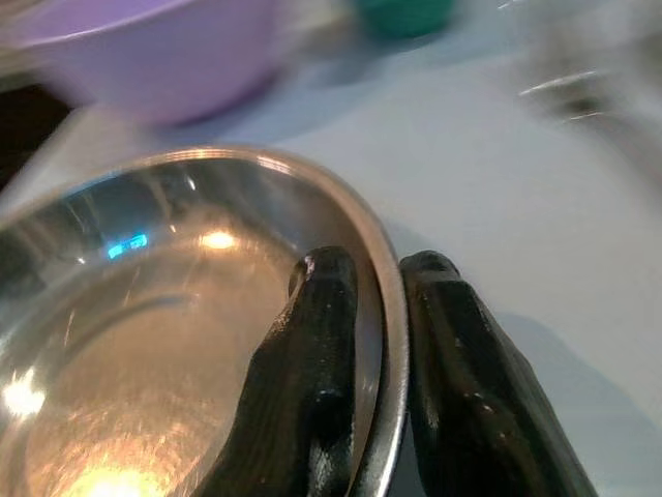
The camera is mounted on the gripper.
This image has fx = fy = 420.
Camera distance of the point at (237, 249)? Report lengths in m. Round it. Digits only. 0.15
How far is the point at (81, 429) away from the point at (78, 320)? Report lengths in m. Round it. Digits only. 0.05
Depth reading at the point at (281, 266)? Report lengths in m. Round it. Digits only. 0.14
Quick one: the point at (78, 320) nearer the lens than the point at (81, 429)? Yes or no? No.
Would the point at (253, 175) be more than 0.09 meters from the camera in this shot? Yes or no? Yes.
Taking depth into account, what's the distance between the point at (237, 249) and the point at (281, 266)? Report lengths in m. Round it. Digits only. 0.02
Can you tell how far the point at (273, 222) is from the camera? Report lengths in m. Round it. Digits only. 0.15
